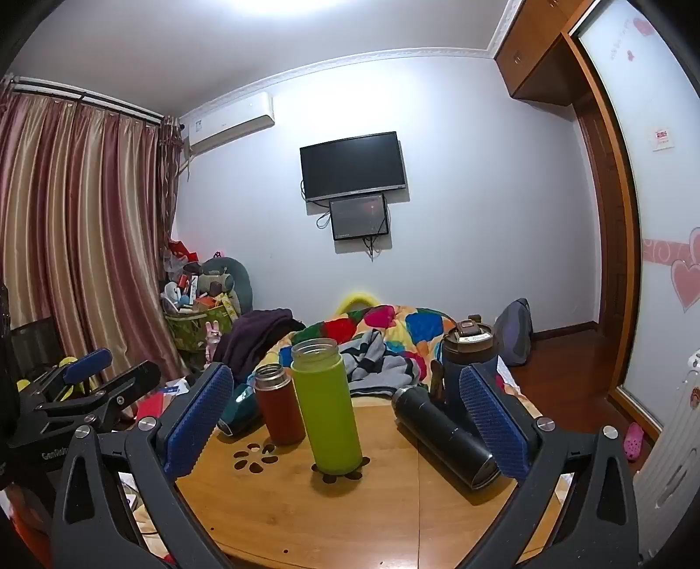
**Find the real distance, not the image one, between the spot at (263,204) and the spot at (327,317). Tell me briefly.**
I get 1.04 m.

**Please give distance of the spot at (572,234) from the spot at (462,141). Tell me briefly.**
Roughly 1.20 m in a straight line.

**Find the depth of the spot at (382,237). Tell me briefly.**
I'd say 1.93 m.

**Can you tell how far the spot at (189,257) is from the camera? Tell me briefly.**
Somewhere near 2.12 m.

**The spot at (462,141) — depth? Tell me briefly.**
Maybe 1.68 m.

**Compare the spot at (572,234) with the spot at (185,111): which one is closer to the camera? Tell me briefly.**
the spot at (572,234)

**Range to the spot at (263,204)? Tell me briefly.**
I'd estimate 2.04 m.

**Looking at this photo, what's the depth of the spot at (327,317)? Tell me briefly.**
2.12 m, roughly.

